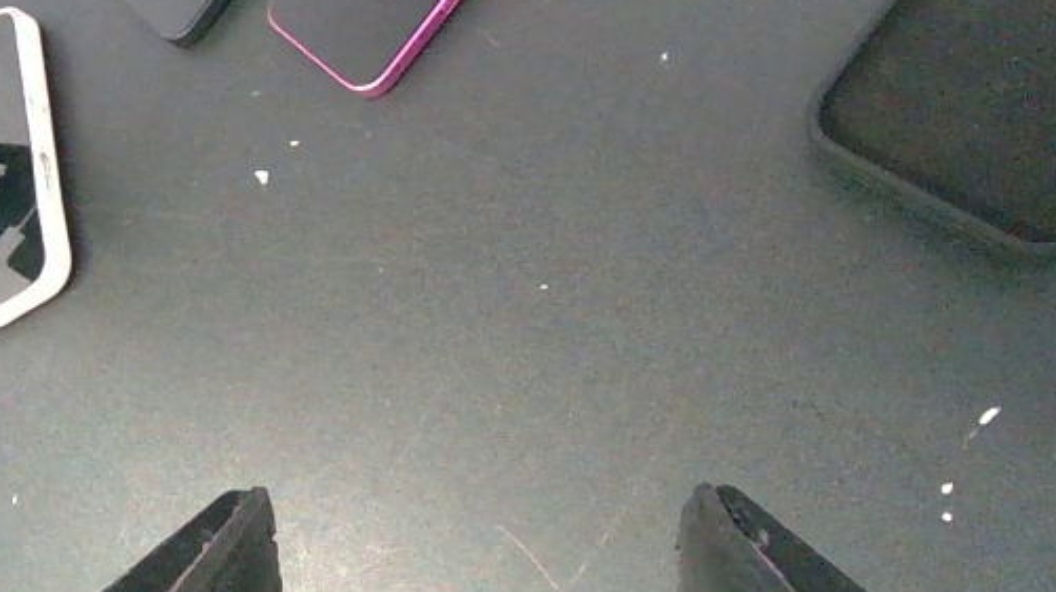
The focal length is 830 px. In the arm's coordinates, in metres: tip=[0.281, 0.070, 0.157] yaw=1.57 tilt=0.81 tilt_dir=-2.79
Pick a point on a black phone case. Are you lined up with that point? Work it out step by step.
Black phone case: pixel (1008, 135)
Where the gripper would land if lowered straight down: (665, 511)
Offset right in the image ≈ 0.098 m
Offset up in the image ≈ 0.096 m
Image right, in the arm's axes = (cos(yaw), sin(yaw)) = (cos(1.57), sin(1.57)) = (0.001, 1.000)
Image up, in the arm's axes = (-sin(yaw), cos(yaw)) = (-1.000, 0.001)
Move = offset right · image right + offset up · image up = 0.098 · (0.001, 1.000) + 0.096 · (-1.000, 0.001) = (-0.096, 0.098) m
New position = tip + move = (0.281, 0.070) + (-0.096, 0.098) = (0.185, 0.168) m
Distance to move = √((-0.096)² + 0.098²) = 0.137 m
Lined up (within 0.02 m)? 0.137 ≥ 0.02, so no
